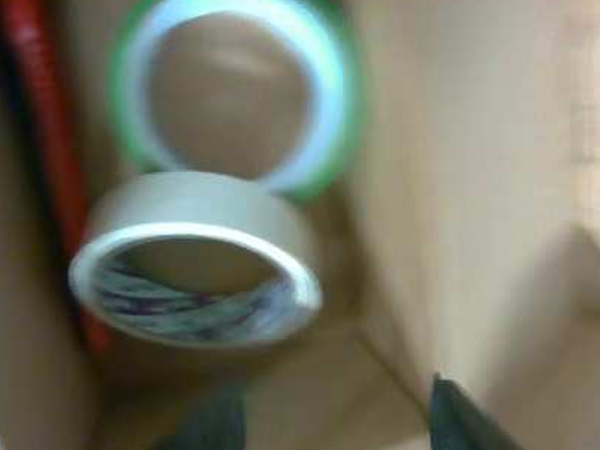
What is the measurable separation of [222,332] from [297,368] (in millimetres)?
46

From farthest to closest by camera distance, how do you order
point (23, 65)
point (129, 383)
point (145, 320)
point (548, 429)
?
point (548, 429) → point (129, 383) → point (145, 320) → point (23, 65)

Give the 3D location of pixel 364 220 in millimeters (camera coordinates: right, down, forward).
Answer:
(34, -2, 253)

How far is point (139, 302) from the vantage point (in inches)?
9.06

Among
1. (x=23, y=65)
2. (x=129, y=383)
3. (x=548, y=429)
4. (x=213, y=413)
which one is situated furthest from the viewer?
(x=548, y=429)

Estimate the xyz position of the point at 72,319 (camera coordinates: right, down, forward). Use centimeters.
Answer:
(-10.5, 4.4, 23.3)

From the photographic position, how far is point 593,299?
0.979 ft

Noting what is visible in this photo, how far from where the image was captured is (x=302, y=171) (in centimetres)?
23.7

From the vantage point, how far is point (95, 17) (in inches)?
8.38

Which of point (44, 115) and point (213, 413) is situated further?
point (44, 115)

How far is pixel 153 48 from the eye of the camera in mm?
218

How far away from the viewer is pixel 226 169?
0.778 ft

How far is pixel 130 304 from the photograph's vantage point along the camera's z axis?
0.23 metres

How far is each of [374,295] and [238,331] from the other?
77 millimetres

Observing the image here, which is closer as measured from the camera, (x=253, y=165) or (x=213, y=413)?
(x=213, y=413)

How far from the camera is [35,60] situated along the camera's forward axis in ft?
0.66

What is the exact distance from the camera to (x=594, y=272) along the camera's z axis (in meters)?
0.29

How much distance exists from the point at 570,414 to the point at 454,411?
0.996 feet

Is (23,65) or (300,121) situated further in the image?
(300,121)

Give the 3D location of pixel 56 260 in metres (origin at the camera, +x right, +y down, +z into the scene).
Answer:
(-0.109, 0.016, 0.227)

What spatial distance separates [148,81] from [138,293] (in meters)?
0.10

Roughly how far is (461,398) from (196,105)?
0.614ft

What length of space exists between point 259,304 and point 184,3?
14.0cm
